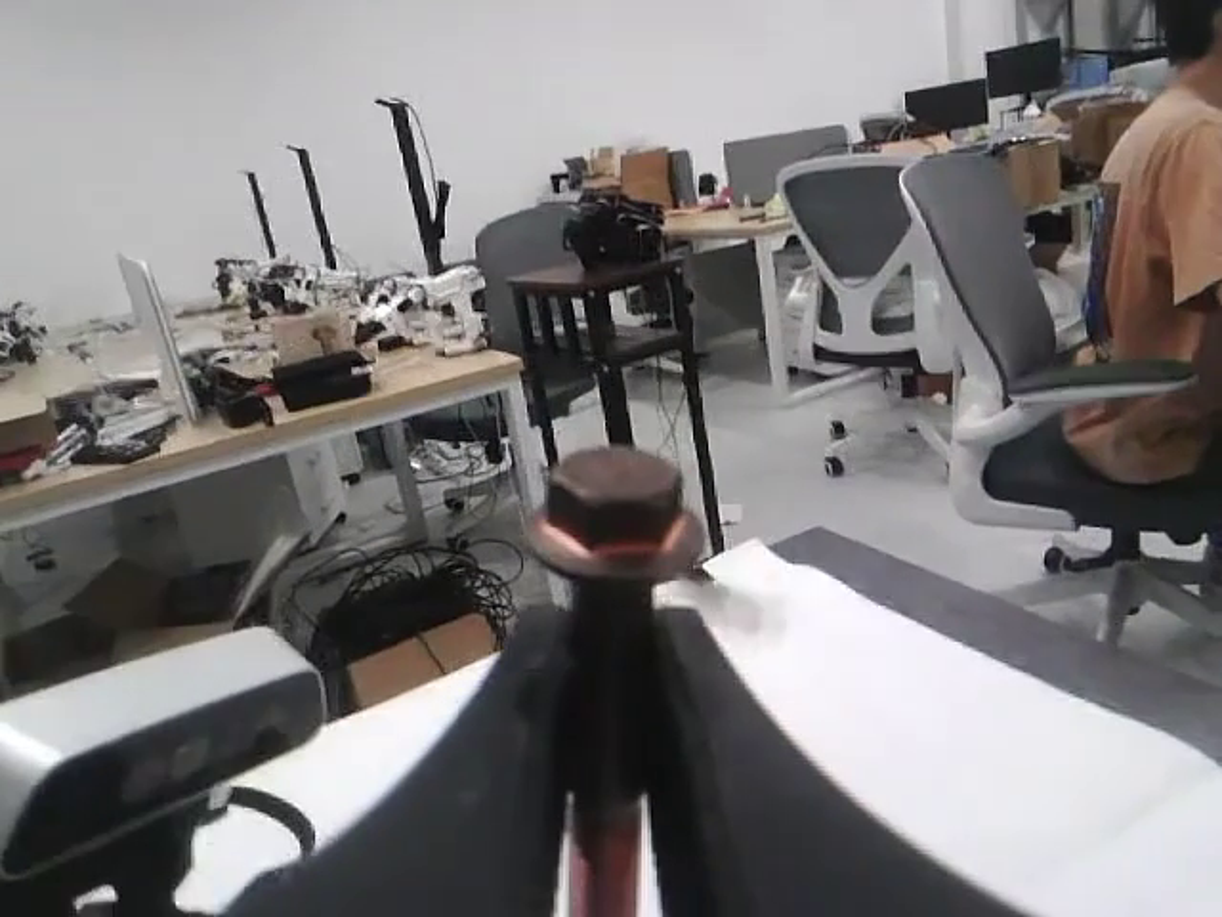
The coppery bolt located at 617,495 to the sleeve located at 1194,167, how far? Answer: 1499 millimetres
open gripper how much for the coppery bolt located at 617,495? Answer: 14 millimetres
If I'm looking through this camera, how far away is the coppery bolt located at 617,495? Answer: 97 millimetres
